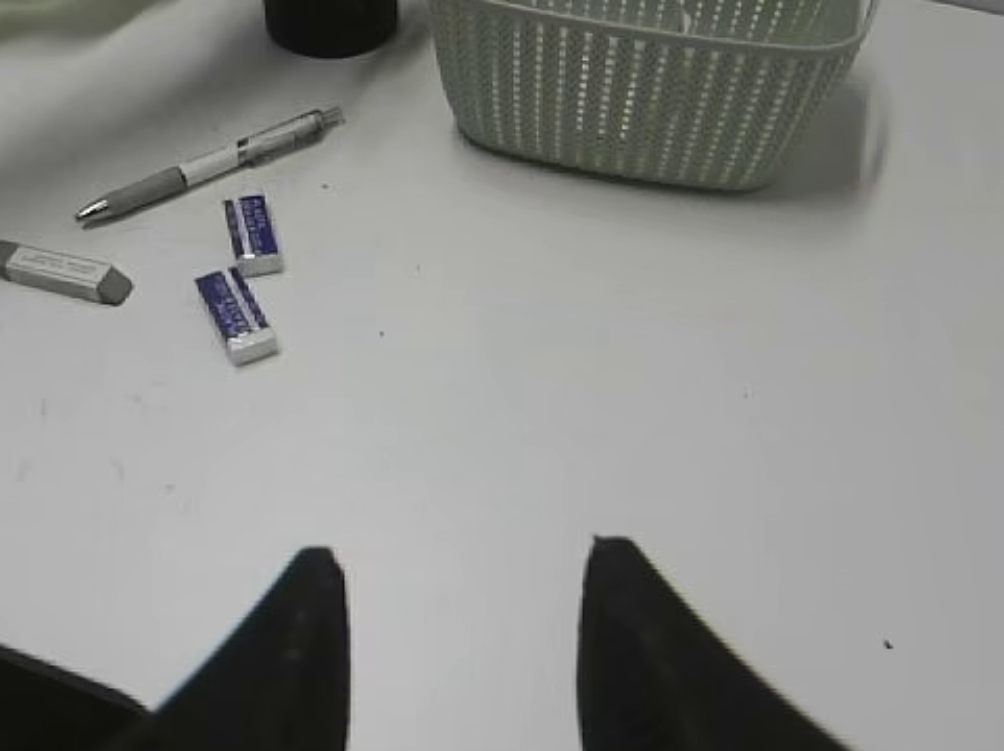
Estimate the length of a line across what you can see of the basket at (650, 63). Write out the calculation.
True size ≈ 18.7 cm
Edges: (441, 68), (846, 68)
Apparent size = 846 - 441 = 405 px
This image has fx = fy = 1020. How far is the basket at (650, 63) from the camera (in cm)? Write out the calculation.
Distance from the camera = focal length × true size / apparent size = 1020 × 18.7 / 405 = 47.1 cm
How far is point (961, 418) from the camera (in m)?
0.429
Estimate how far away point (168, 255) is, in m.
0.478
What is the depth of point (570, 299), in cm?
46.8
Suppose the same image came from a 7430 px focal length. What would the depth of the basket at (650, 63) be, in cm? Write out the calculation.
Distance from the camera = focal length × true size / apparent size = 7430 × 18.7 / 405 = 343.1 cm
